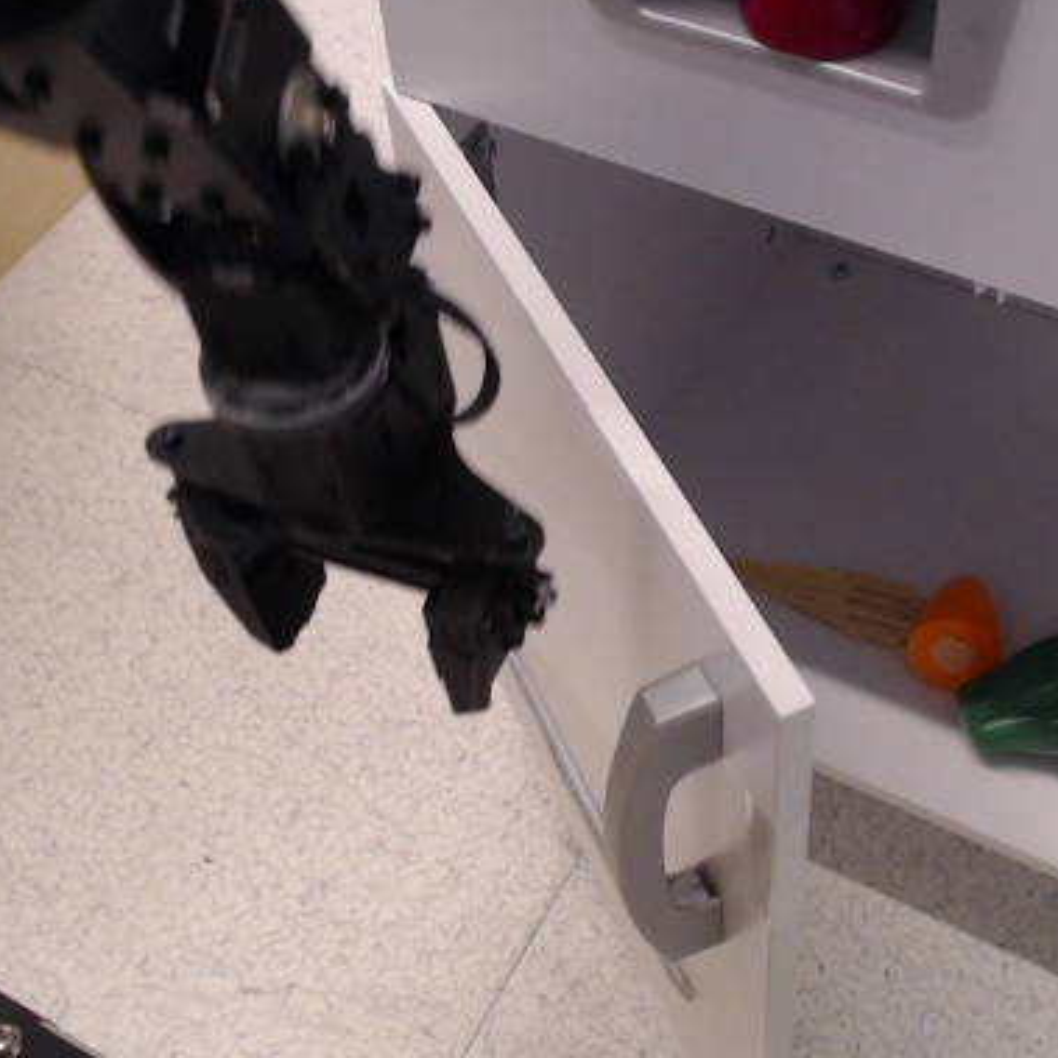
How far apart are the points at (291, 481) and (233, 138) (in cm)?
11.2
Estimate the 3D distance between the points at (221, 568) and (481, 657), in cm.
7.0
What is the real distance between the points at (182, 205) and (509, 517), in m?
0.10
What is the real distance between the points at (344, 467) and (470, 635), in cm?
5.4
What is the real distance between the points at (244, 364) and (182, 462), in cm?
6.4
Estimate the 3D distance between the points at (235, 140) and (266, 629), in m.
0.18
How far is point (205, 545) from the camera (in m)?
0.41
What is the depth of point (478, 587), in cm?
38.8
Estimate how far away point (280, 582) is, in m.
0.43
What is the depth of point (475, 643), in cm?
39.3
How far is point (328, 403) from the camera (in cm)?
34.9
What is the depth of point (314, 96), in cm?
31.4
